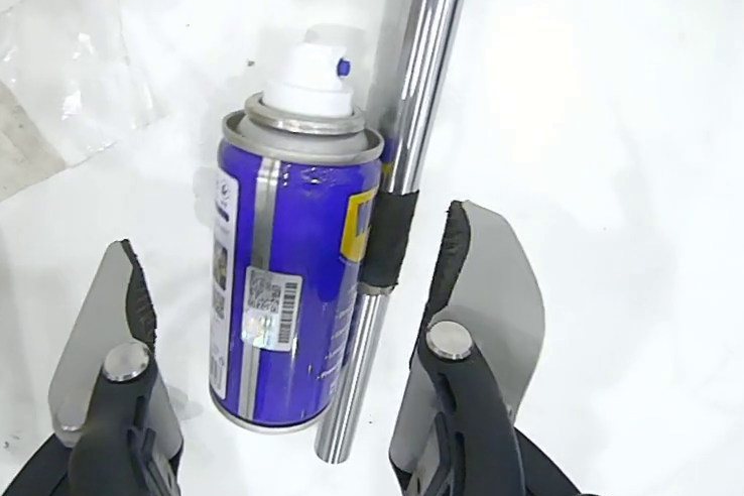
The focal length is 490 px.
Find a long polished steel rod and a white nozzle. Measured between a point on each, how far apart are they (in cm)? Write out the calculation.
Long polished steel rod: at (431, 42), depth ≈ 12.9 cm
White nozzle: at (308, 85), depth ≈ 12.2 cm
Offset across the image ≈ 3.6 cm
Depth offset = 12.9 - 12.2 = 0.7 cm
Straight-line distance = √(offset across the image² + depth offset²) = √(3.6² + 0.7²) = 3.7 cm
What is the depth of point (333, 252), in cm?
12.9
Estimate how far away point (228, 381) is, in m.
0.154
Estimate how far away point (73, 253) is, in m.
0.179
